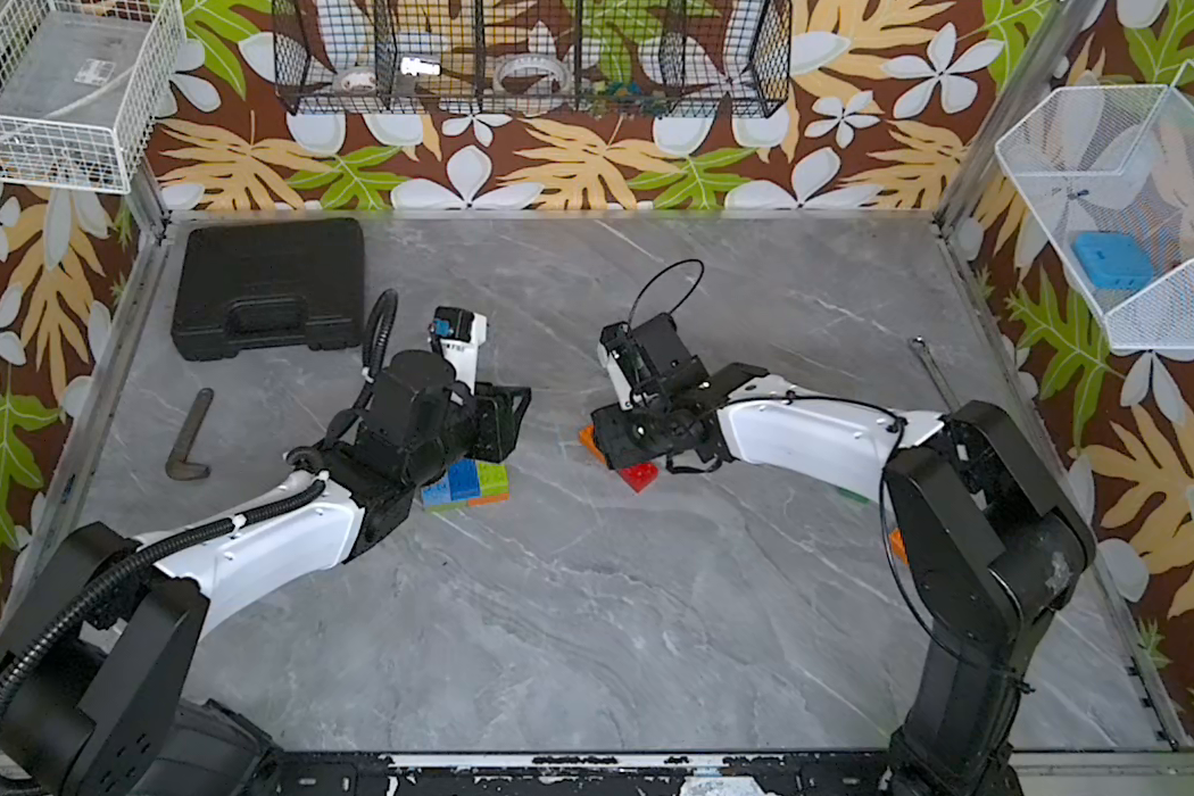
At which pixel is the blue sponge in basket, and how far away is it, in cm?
(1113, 260), 82.4 cm
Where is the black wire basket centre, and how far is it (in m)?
(641, 23), 0.986 m
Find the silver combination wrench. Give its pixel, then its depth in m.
(918, 342), 1.091 m
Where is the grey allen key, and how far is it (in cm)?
(179, 464), 97.3 cm
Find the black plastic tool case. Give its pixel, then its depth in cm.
(234, 289), 105.5 cm
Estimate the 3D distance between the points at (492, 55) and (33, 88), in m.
0.503
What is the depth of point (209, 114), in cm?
113.2
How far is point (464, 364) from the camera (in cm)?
78.9
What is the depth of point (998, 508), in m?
0.533
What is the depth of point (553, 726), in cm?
80.1
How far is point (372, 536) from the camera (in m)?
0.653
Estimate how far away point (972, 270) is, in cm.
123.1
